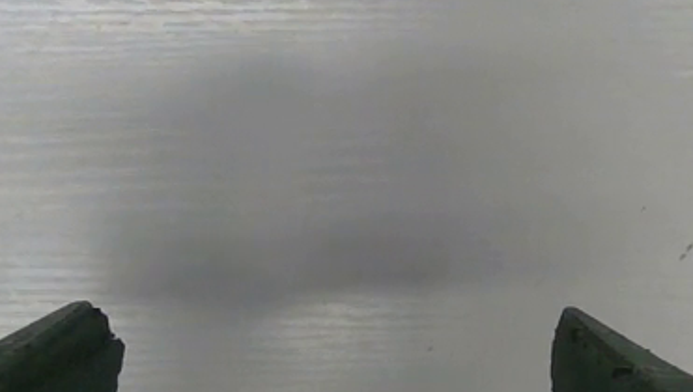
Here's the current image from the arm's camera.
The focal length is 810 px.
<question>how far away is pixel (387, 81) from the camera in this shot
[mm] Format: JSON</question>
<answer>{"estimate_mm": 212}</answer>
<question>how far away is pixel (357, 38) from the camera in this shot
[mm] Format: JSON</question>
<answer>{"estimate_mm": 209}</answer>
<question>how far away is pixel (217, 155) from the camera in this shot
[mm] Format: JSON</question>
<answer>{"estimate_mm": 209}</answer>
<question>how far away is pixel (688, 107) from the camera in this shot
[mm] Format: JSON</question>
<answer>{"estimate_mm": 224}</answer>
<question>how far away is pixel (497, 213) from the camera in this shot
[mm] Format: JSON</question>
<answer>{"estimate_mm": 222}</answer>
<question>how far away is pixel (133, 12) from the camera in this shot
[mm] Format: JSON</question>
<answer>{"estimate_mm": 201}</answer>
